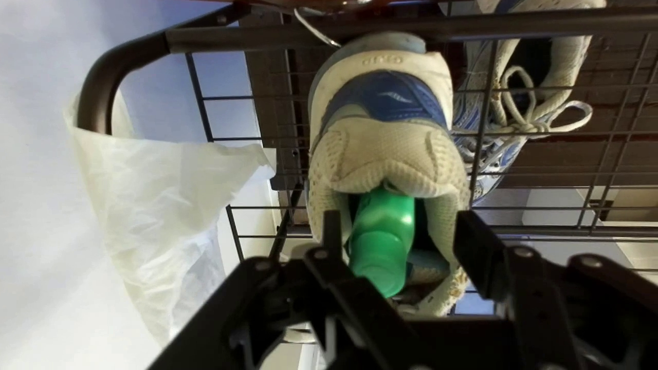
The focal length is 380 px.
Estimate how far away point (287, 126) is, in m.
0.602
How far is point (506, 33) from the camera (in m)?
0.211
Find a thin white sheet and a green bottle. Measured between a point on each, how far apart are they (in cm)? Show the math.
Thin white sheet: pixel (169, 205), depth ≈ 20.6 cm
Green bottle: pixel (383, 232), depth ≈ 15.6 cm
Difference in the image plane ≈ 11.0 cm
Depth difference = 20.6 − 15.6 = 5.0 cm
Straight-line distance = √(difference in the image plane² + depth difference²) = √(11.0² + 5.0²) = 12.1 cm
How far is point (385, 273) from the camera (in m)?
0.151
